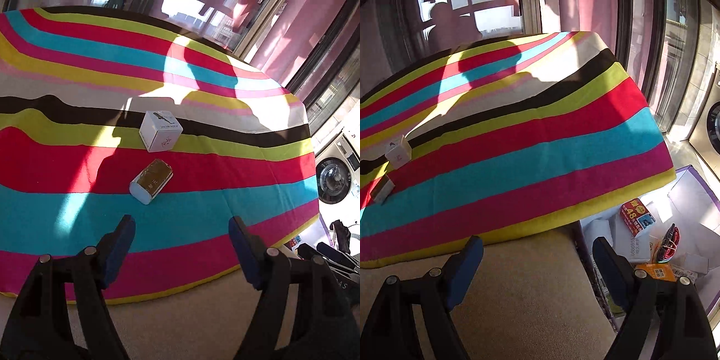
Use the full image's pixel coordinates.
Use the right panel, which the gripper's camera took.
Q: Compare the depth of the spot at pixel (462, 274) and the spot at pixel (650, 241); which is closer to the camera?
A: the spot at pixel (462, 274)
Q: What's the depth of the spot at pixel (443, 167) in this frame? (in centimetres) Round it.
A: 22 cm
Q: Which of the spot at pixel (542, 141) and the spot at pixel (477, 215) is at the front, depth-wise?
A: the spot at pixel (477, 215)
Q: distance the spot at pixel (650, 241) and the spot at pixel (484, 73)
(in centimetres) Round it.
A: 56 cm
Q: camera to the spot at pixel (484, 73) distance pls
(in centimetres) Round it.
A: 39 cm
